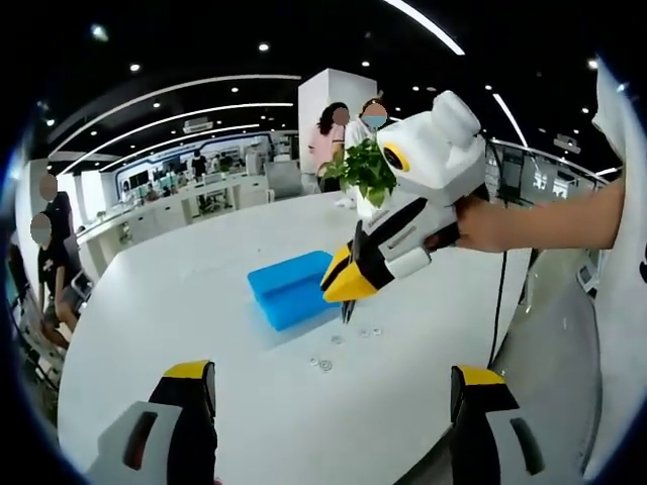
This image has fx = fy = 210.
The camera's distance to the washers at column 326, row 366 comes out to 265 mm.
Checking the container at column 294, row 288 against the spot at column 246, row 256, the one with less depth is the container at column 294, row 288.
From the viewpoint of this photo, the spot at column 493, row 263 is 489 mm away.
Of the spot at column 278, row 197 and the spot at column 278, row 361, the one farther from the camera is the spot at column 278, row 197.
From the lens, the spot at column 392, row 310 is about 359 mm away.
The camera is separated from the spot at column 266, row 358 by 274 mm.
The distance from the container at column 294, row 288 to the washers at column 326, row 366 is 191 mm.
The image puts the spot at column 393, row 398 at a depth of 215 mm.
